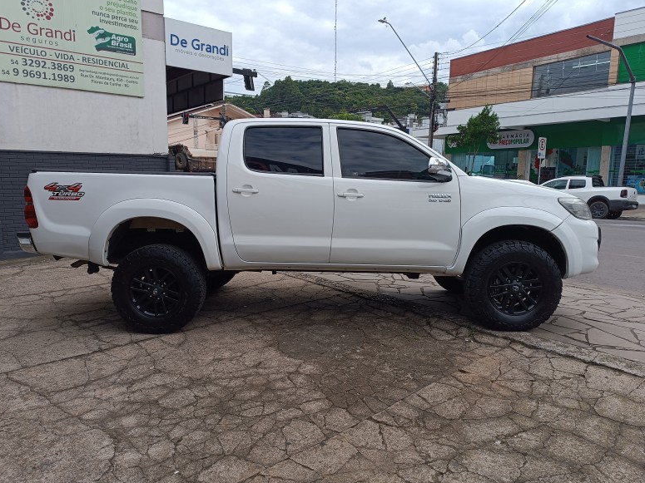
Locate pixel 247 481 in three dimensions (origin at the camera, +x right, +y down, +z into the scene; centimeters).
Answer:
(-37, 120, 242)

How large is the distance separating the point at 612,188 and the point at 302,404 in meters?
18.7

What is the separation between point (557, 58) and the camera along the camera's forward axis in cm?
2768

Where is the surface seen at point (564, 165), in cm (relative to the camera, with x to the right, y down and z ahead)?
(1402, -439, 2804)

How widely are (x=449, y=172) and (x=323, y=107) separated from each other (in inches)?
1384

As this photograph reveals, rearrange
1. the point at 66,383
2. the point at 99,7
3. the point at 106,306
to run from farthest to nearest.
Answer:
1. the point at 99,7
2. the point at 106,306
3. the point at 66,383

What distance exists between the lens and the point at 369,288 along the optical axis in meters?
6.25

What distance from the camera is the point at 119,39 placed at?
9269 mm

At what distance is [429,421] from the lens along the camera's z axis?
9.79 feet

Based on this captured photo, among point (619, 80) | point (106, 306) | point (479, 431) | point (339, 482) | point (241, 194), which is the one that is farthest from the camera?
point (619, 80)

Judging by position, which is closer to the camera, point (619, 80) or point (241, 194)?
point (241, 194)

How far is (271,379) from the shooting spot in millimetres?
3558

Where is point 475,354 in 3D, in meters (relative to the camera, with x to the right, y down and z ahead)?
(1.28, 0.95, 4.05)

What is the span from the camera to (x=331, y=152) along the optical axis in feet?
14.7

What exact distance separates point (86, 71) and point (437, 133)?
29.7m

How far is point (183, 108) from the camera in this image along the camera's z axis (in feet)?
58.0

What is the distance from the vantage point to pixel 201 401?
3.23 m

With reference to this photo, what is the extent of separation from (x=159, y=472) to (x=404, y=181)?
3029 mm

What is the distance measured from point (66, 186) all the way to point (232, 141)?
1533 millimetres

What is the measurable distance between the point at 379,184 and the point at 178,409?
2494 millimetres

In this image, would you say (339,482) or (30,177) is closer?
(339,482)

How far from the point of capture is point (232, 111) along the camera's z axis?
49.0 meters

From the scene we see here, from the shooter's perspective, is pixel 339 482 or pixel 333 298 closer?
pixel 339 482
